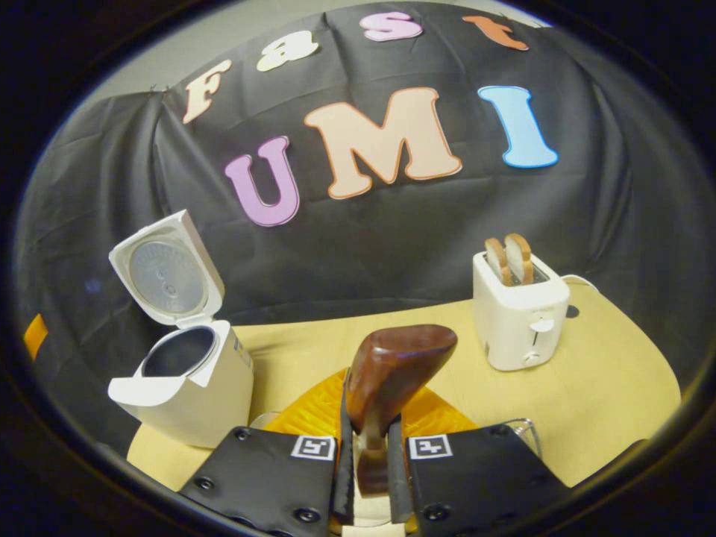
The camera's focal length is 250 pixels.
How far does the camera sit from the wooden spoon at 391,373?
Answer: about 6.6 cm
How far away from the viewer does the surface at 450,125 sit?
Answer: about 50.3 cm
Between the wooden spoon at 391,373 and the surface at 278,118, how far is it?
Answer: about 79.4 cm
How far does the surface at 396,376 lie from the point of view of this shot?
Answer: about 6.6 cm
